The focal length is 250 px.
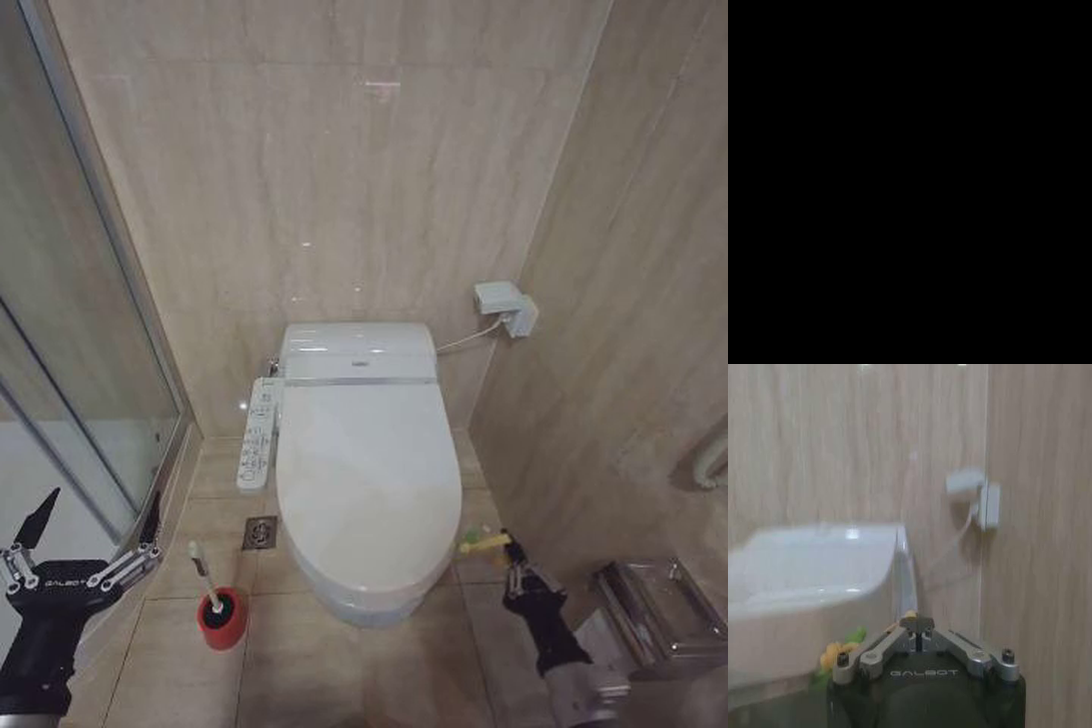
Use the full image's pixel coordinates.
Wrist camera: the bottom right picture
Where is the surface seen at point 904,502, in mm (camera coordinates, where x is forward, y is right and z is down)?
(775, -18, -104)

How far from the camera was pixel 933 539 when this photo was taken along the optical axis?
791 mm

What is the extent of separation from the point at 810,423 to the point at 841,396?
0.373ft

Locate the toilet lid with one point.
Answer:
[791, 567]

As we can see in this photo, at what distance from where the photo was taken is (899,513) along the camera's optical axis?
0.780 meters

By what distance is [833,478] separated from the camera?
0.764 meters

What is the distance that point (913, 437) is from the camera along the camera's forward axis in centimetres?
75.7

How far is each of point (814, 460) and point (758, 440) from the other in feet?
0.578

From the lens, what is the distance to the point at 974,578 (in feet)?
2.654

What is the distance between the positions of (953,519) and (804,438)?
499 millimetres

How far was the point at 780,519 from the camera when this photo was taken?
2.563 ft

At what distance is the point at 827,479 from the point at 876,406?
226 millimetres

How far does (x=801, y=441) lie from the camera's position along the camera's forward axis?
75.2 centimetres

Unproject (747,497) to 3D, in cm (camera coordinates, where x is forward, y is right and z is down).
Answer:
(75.8, -51.3, -11.5)

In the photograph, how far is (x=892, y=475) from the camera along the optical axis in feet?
2.513
